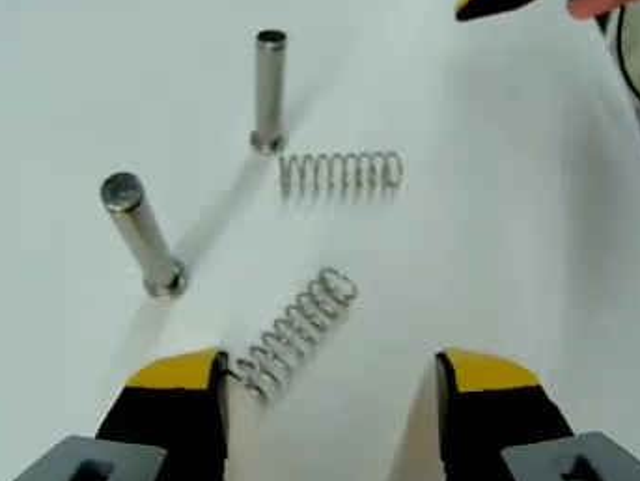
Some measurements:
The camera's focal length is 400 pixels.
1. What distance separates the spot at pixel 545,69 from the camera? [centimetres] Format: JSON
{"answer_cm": 24.4}
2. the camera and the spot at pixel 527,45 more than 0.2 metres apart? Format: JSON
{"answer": true}
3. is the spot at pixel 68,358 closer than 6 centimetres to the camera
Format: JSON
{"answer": false}
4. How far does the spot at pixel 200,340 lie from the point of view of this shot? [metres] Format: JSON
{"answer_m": 0.130}
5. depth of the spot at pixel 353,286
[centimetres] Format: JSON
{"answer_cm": 14.7}
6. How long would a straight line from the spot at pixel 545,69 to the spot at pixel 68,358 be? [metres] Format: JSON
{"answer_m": 0.336}
